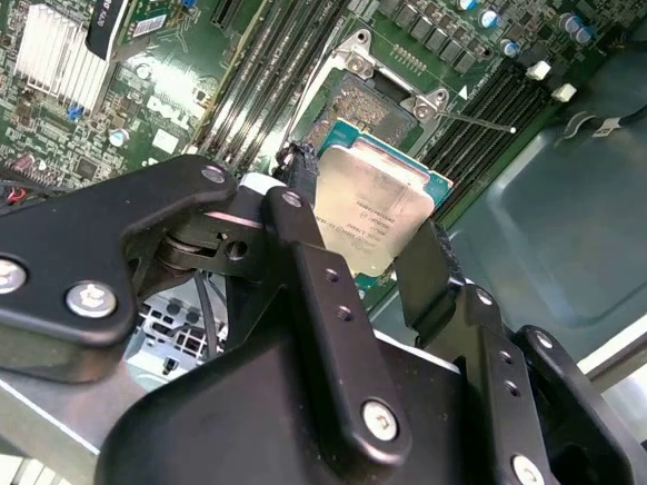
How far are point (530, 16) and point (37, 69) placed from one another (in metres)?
0.271

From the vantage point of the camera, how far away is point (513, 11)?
8.98 inches

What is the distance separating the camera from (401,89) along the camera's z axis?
0.817 feet

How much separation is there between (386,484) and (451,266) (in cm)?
8.2

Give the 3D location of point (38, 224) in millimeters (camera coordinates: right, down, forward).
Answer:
(-45, -3, 70)

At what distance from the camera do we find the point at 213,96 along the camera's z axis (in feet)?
0.842

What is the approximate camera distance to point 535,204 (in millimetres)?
242

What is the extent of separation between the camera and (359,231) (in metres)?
0.157

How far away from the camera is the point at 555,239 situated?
214 millimetres

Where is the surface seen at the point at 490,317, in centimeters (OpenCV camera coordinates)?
(4.5, 2.0, 11.7)

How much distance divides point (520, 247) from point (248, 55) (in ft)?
0.593

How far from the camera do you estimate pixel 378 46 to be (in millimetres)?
239

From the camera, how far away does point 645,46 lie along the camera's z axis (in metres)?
0.214

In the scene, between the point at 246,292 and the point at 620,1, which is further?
the point at 620,1

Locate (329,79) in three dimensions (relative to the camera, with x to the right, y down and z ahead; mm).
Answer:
(4, -93, 249)

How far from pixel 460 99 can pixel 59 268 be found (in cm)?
23.9

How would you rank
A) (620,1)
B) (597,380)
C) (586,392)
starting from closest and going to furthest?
(586,392) → (597,380) → (620,1)

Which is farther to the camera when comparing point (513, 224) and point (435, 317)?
point (513, 224)

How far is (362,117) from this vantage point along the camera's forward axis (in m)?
0.256

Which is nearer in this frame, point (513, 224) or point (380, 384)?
point (380, 384)

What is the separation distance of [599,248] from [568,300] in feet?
0.086

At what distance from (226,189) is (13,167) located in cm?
25.4

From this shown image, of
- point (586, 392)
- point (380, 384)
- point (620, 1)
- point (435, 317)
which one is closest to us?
point (380, 384)
